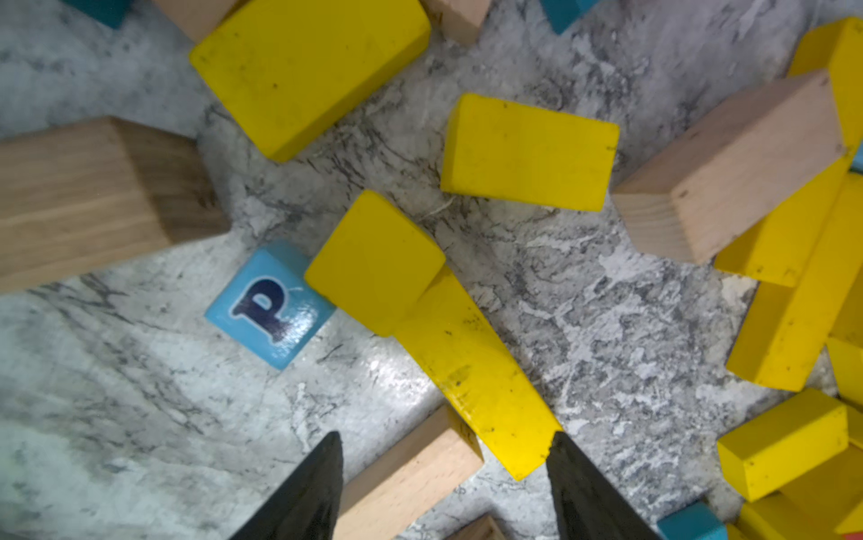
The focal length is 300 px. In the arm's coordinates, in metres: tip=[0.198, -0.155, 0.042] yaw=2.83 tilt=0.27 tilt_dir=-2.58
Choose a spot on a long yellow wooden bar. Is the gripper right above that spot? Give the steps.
Long yellow wooden bar: at (467, 374)
Spot straight below the gripper: (427, 380)
Error right in the picture ~ 0.013 m
Error up in the picture ~ 0.011 m
Picture right, in the arm's axes = (cos(yaw), sin(yaw)) = (cos(2.83), sin(2.83)) = (-0.952, 0.307)
Picture up, in the arm's axes = (-sin(yaw), cos(yaw)) = (-0.307, -0.952)
Move = error right * picture right + error up * picture up = 0.013 * (-0.952, 0.307) + 0.011 * (-0.307, -0.952) = (-0.016, -0.006) m
Goal = tip + move = (0.198, -0.155) + (-0.016, -0.006) = (0.182, -0.161) m
Length of the move = sqrt((-0.016)**2 + (-0.006)**2) = 0.017 m
Lined up (within 0.02 m)? 0.017 < 0.02, so yes
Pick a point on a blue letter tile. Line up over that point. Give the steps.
Blue letter tile: at (271, 304)
Spot straight below the gripper: (427, 380)
Error right in the picture ~ -0.049 m
Error up in the picture ~ 0.042 m
Picture right, in the arm's axes = (cos(yaw), sin(yaw)) = (cos(2.83), sin(2.83)) = (-0.952, 0.307)
Picture up, in the arm's axes = (-sin(yaw), cos(yaw)) = (-0.307, -0.952)
Move = error right * picture right + error up * picture up = -0.049 * (-0.952, 0.307) + 0.042 * (-0.307, -0.952) = (0.034, -0.055) m
Goal = tip + move = (0.198, -0.155) + (0.034, -0.055) = (0.232, -0.210) m
Length of the move = sqrt(0.034**2 + (-0.055)**2) = 0.065 m
Lined up already (within 0.02 m)? 0.065 >= 0.02, so no
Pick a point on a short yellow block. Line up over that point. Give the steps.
Short yellow block: at (373, 261)
Spot straight below the gripper: (427, 380)
Error right in the picture ~ -0.018 m
Error up in the picture ~ 0.056 m
Picture right, in the arm's axes = (cos(yaw), sin(yaw)) = (cos(2.83), sin(2.83)) = (-0.952, 0.307)
Picture up, in the arm's axes = (-sin(yaw), cos(yaw)) = (-0.307, -0.952)
Move = error right * picture right + error up * picture up = -0.018 * (-0.952, 0.307) + 0.056 * (-0.307, -0.952) = (0.000, -0.059) m
Goal = tip + move = (0.198, -0.155) + (0.000, -0.059) = (0.198, -0.214) m
Length of the move = sqrt(0.000**2 + (-0.059)**2) = 0.059 m
Lined up already (within 0.02 m)? 0.059 >= 0.02, so no
